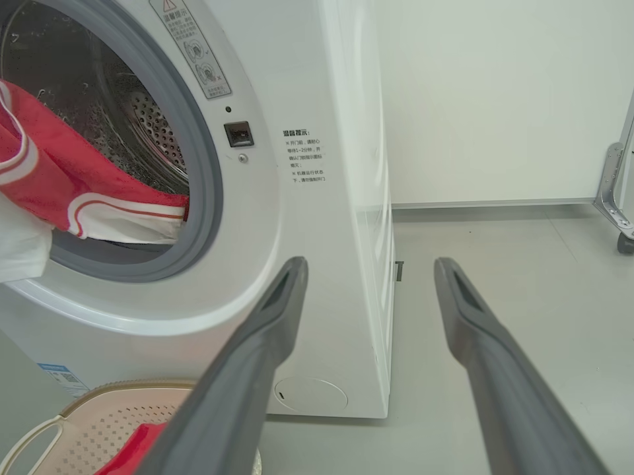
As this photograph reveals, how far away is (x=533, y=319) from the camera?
0.567m

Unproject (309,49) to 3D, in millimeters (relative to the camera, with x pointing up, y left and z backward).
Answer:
(123, 5, -224)

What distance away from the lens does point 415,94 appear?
0.753 m

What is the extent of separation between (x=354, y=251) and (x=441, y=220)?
2.390ft

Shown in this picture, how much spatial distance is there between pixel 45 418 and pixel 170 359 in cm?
35.7

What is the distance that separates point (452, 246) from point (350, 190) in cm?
63.9

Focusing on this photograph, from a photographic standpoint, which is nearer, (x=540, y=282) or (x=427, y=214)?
(x=540, y=282)

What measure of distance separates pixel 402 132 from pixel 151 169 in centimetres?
55.4

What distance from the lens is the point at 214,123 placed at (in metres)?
0.280

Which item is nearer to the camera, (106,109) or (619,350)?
(619,350)

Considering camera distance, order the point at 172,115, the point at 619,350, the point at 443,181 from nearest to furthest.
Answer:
the point at 172,115 → the point at 619,350 → the point at 443,181

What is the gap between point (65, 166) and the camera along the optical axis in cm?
29.8

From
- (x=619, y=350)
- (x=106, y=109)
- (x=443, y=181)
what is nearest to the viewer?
(x=619, y=350)

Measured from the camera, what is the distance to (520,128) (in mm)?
732

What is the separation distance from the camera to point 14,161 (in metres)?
0.261

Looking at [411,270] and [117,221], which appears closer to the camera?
[117,221]

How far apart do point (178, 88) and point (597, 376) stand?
26.20 inches

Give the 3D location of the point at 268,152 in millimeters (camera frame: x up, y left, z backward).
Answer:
(70, 40, -280)

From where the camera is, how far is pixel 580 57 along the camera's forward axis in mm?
636

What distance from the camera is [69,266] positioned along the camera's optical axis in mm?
414

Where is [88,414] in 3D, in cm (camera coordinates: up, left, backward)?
(-24.0, 30.9, -45.0)

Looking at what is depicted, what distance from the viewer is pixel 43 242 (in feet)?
1.019

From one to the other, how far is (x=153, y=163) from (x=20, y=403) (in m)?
0.516
